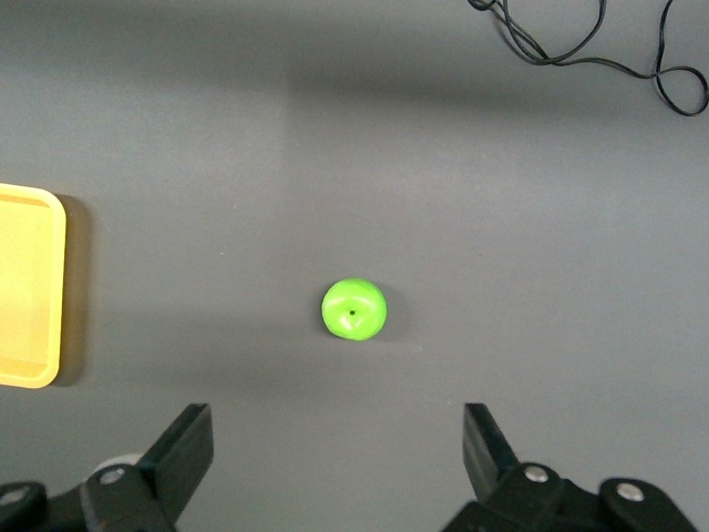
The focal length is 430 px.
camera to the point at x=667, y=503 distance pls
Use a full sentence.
Looking through the camera, the point at x=667, y=503 is about 9.3 centimeters away.
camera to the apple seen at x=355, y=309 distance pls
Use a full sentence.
Looking through the camera, the apple seen at x=355, y=309 is about 51.4 centimeters away.
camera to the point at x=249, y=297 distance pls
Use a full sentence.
Looking through the camera, the point at x=249, y=297 is about 57.9 centimeters away.
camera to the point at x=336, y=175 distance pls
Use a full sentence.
Looking through the camera, the point at x=336, y=175 is about 55.4 centimeters away.
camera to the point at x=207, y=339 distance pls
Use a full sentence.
Looking through the camera, the point at x=207, y=339 is about 58.9 centimeters away.
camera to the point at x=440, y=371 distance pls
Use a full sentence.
Looking through the camera, the point at x=440, y=371 is about 58.6 centimeters away.
